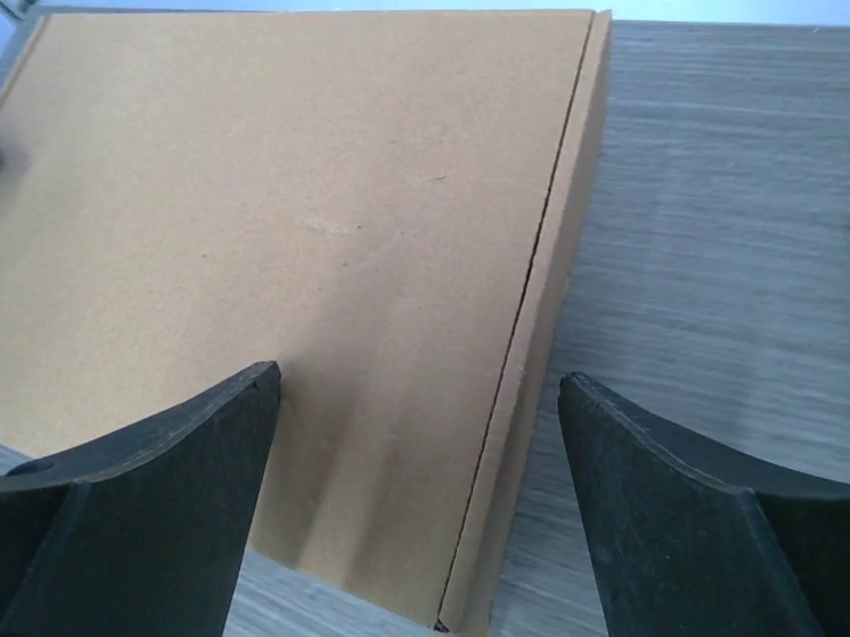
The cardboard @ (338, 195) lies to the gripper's left.
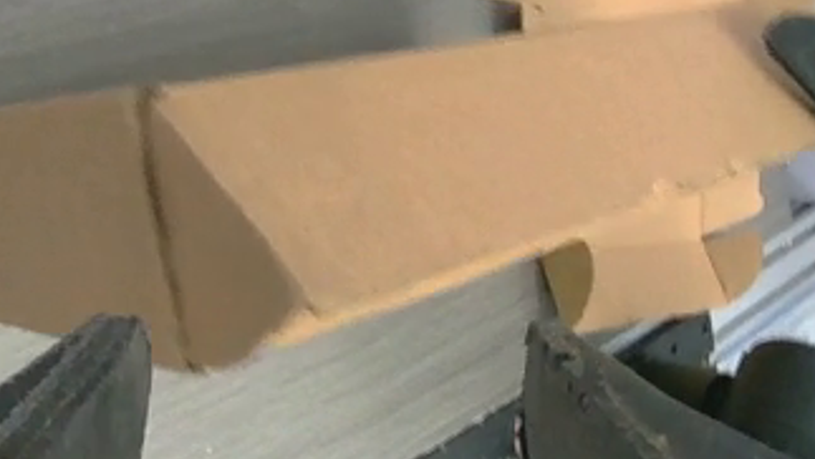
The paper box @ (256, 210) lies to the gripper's left.
